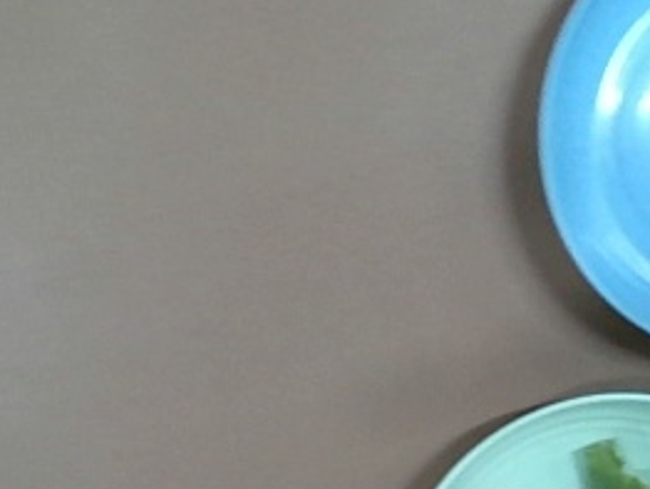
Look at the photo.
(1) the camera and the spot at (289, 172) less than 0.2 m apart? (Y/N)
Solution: N.
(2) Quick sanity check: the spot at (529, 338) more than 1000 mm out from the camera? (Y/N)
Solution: N.
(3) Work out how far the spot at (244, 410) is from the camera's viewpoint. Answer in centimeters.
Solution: Around 44.0 cm.
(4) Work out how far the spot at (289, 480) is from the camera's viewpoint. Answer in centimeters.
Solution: Around 44.1 cm.
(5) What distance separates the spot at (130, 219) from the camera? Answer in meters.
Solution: Around 0.437 m.
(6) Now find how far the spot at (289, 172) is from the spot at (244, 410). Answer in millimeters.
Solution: Around 110 mm.
